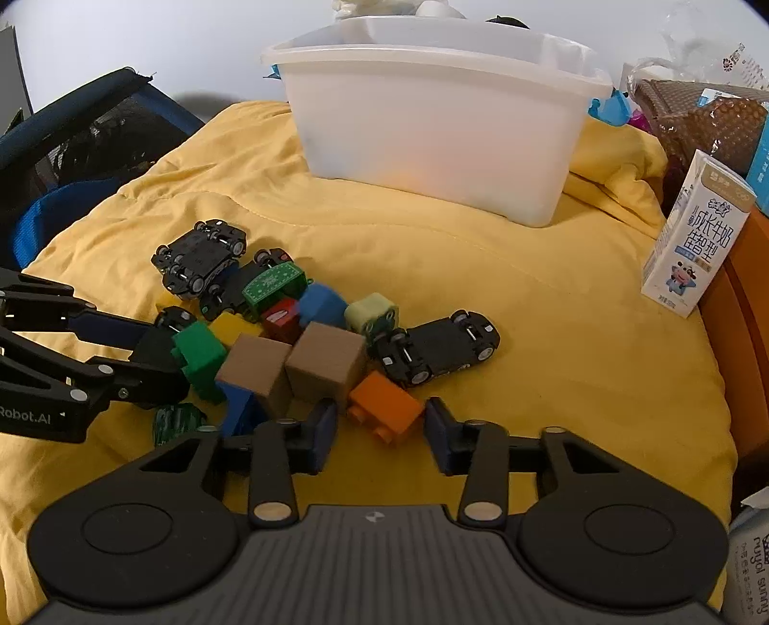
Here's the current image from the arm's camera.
### Look at the white plastic bin seen at <433, 120>. Is the orange block seen at <385, 409> closer to the camera than that, or farther? Format: JSON
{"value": "closer"}

### With the white plastic bin seen at <433, 120> as the reference, is the orange block seen at <385, 409> down or up on screen? Format: JSON
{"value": "down"}

### Is the orange block seen at <385, 409> too wide to fit between gripper fingers opened all the way to 1.3 cm? Format: JSON
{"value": true}

### In the image, should the single overturned car move up or down to reach the white plastic bin seen at <433, 120>? Format: JSON
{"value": "up"}

